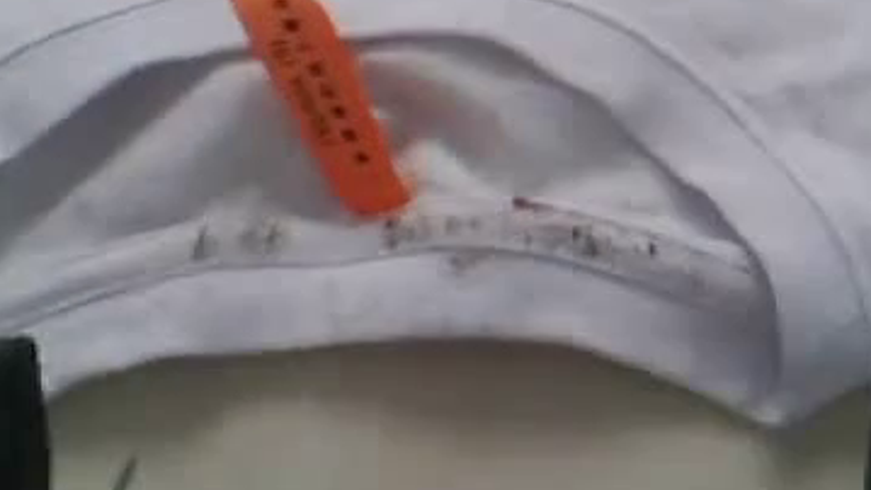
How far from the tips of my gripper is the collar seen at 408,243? approx. 4 inches
